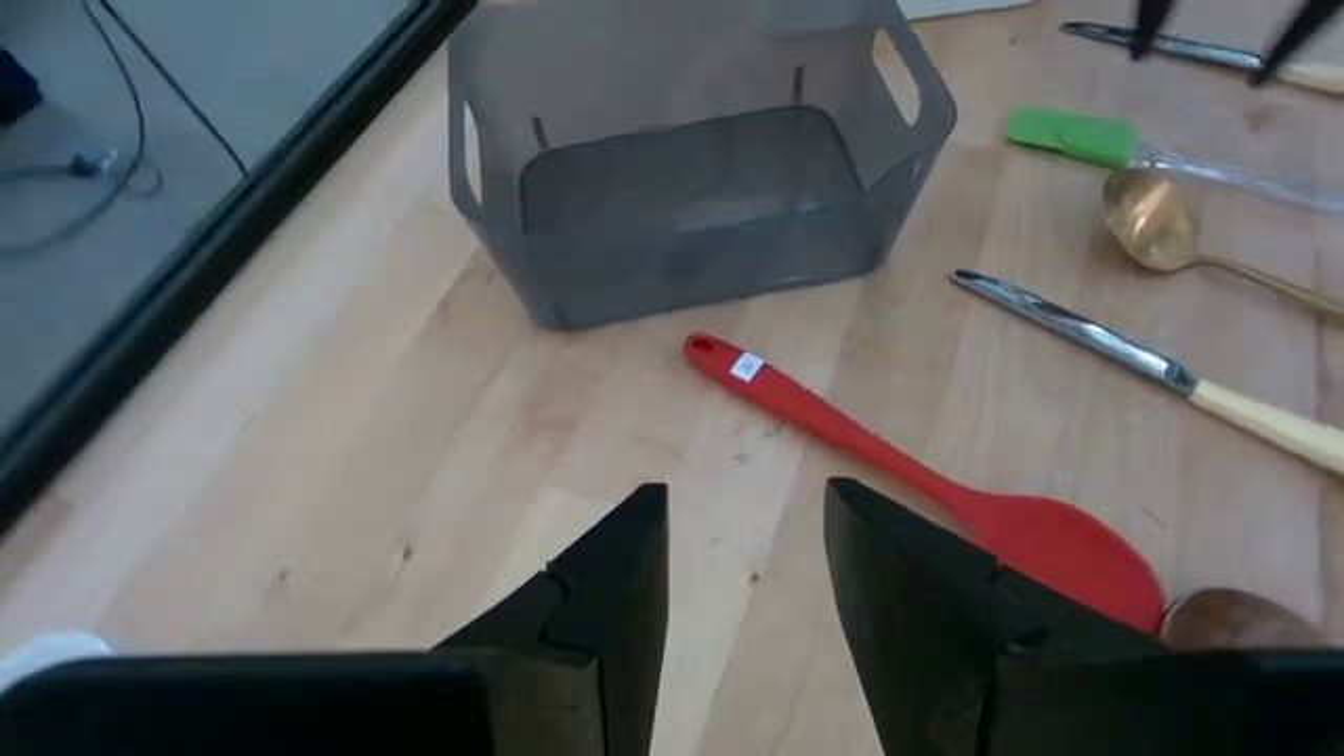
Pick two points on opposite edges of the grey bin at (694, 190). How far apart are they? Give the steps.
Physical size ≈ 19.0 cm
Edge pixels: (448, 164), (933, 164)
Apparent size = 933 - 448 = 485 px
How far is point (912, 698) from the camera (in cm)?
7.5
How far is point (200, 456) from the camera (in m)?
0.299
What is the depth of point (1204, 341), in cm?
29.0
